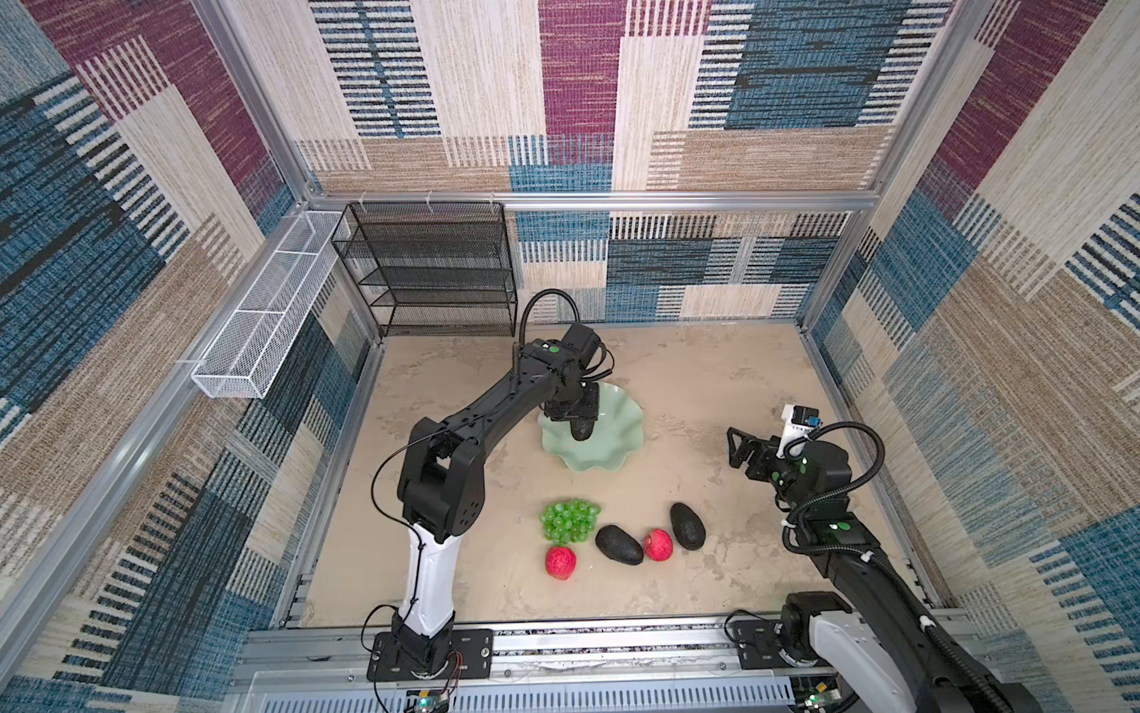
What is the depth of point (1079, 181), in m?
0.58
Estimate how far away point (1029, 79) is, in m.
0.65
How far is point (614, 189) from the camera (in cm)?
97.2
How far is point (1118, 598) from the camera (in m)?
0.56
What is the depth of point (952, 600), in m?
0.81
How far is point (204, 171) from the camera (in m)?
0.70
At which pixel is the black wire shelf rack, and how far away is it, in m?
(444, 268), 1.123 m
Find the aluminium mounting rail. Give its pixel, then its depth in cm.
(677, 649), 76.9 cm
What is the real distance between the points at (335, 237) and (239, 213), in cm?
15.1
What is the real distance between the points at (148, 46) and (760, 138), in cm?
98.3
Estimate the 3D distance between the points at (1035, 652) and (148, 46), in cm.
152.1
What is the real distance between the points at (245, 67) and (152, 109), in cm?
21.1
